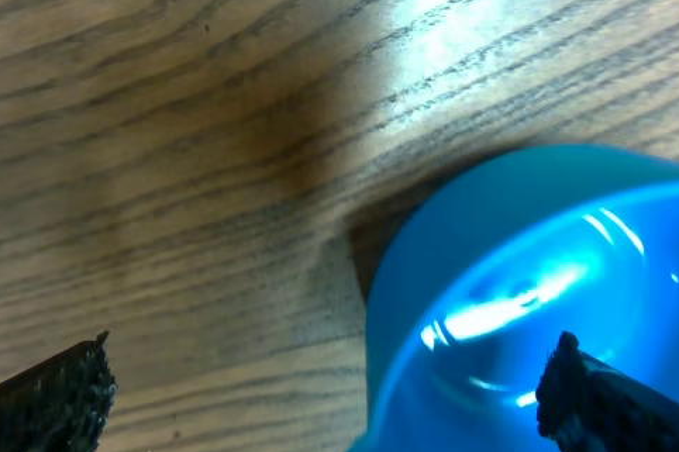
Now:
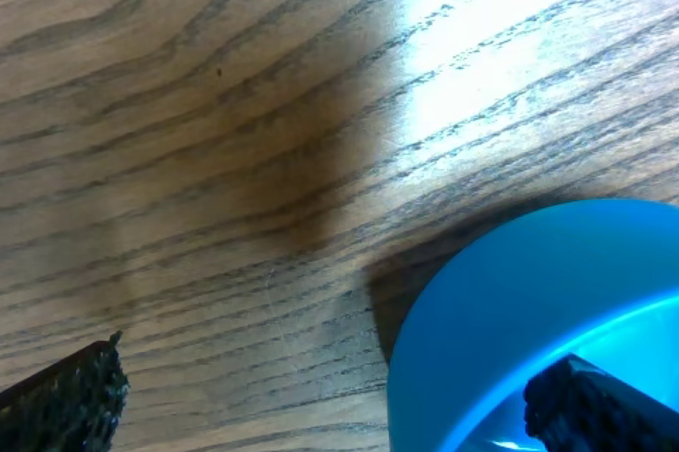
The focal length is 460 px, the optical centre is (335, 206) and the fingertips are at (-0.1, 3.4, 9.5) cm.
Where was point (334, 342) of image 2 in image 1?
[318, 289]
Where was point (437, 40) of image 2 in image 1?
out of view
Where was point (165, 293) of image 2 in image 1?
[159, 242]
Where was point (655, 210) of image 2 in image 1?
[609, 154]
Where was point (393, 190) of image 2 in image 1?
[371, 141]
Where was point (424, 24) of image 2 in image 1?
out of view
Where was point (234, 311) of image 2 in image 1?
[224, 259]
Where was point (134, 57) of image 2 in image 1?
[127, 13]
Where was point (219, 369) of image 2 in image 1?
[210, 316]
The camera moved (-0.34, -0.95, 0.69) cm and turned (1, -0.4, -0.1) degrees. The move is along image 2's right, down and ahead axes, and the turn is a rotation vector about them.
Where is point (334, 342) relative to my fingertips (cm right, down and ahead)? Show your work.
Same point in image 1: (318, 289)
Lens distortion: small
With the camera's turn undone = (318, 289) rotated by (-1, 0.4, 0.1) degrees = (321, 297)
Shift in y = 297 − 342 = -45 px
Pixels from centre = 297 − 206 = 91 px
Depth = (focal length × move down − pixels from centre × move ahead) ÷ shift = (460 × (-0.95) − 91 × 0.69) ÷ (-45) = (-437 − 62.79) ÷ (-45) = -499.79 ÷ (-45) = 11.1 cm
Right of the camera = (x − centre x) × depth ÷ focal length = (334 − 335) × 11.1 ÷ 460 = 0.0 cm
Down from the camera = (y − centre y) × depth ÷ focal length = (342 − 206) × 11.1 ÷ 460 = 3.3 cm
From the fingertips = (right, down, depth) − fingertips = (0.0, 3.3, 11.1) − (-0.1, 3.4, 9.5) = (0.1, -0.1, 1.6) cm
Between the fingers? maybe
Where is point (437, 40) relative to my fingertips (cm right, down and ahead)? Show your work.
Same point in image 1: out of view, so can't triangulate
Depth ≈ 8.7 cm
Right of the camera = (x − centre x) × depth ÷ focal length = (437 − 335) × 8.7 ÷ 460 = 1.9 cm
Down from the camera = (y − centre y) × depth ÷ focal length = (40 − 206) × 8.7 ÷ 460 = -3.1 cm
From the fingertips = (right, down, depth) − fingertips = (1.9, -3.1, 8.7) − (-0.1, 3.4, 9.5) = (2.0, -6.5, -0.8) cm
Between the fingers? no
